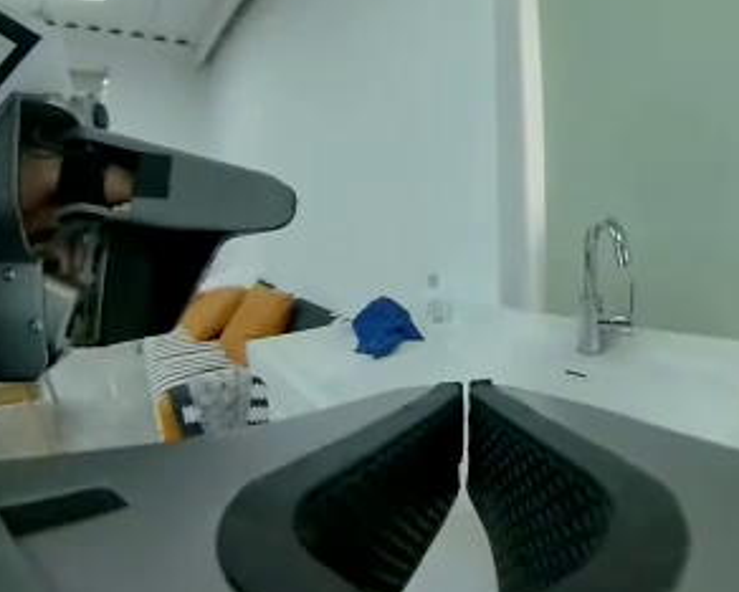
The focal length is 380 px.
dist the point at [428, 228] to the point at [416, 378]?
a: 49 centimetres
b: 98 centimetres
c: 138 centimetres
d: 70 centimetres
Answer: a
dist the point at [216, 378] to the point at [725, 418]?
a: 40 centimetres
b: 70 centimetres
c: 212 centimetres
d: 121 centimetres
Answer: d
dist the point at [254, 36] to the point at [231, 208]?
a: 280 centimetres
b: 608 centimetres
c: 129 centimetres
Answer: a
What's the distance to the point at [727, 84] from the camera position?
a: 98 centimetres
b: 10 centimetres
c: 21 centimetres
d: 45 centimetres
Answer: d
Please report the distance between the lens and the point at [231, 208].
a: 18 centimetres
b: 57 centimetres
c: 32 centimetres
Answer: a
Where along the depth axis is the point at [725, 418], counting from the camera?
a: 22 centimetres
b: 38 centimetres
Answer: b
please estimate depth for the point at [416, 378]
a: 68 centimetres
b: 13 centimetres
c: 23 centimetres
d: 40 centimetres
Answer: a
Judge whether the point at [254, 36] lies more than 300 centimetres away from the camera.
a: Yes
b: No
Answer: b
